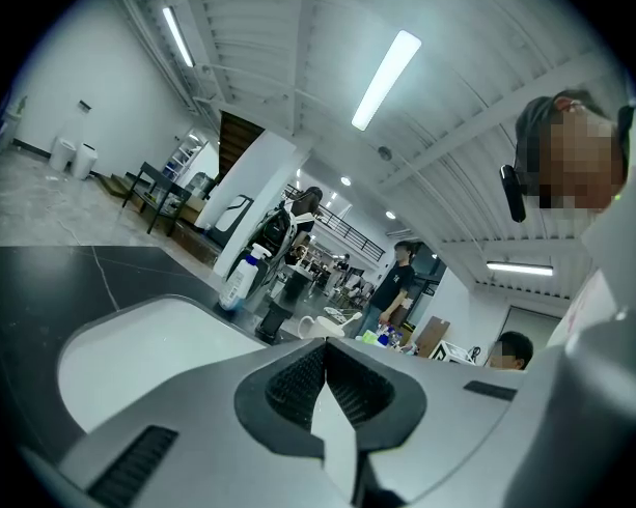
depth reading for the spot at pixel column 327, row 243 (feet): 15.9
camera distance difference the spot at pixel column 234, row 141 vs the spot at pixel column 458, row 223 (feet): 3.3
farther of the spot at pixel column 440, row 267 and the spot at pixel column 355, row 176: spot at pixel column 440, row 267
the spot at pixel column 254, row 176 distance from lens (feet): 8.8
